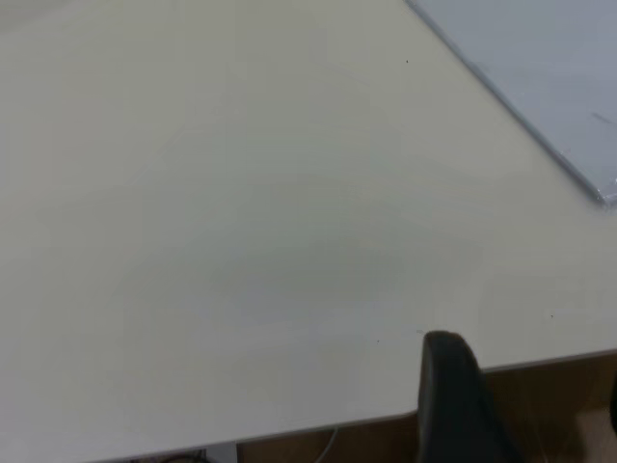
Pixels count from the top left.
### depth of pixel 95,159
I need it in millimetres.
About 556 millimeters from the camera.

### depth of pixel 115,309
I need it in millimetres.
About 491 millimeters from the camera.

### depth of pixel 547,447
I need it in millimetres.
About 1156 millimeters from the camera.

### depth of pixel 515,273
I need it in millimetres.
About 493 millimeters from the camera.

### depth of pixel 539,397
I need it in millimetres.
About 1181 millimeters from the camera.

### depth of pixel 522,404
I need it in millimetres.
About 1179 millimeters from the camera.

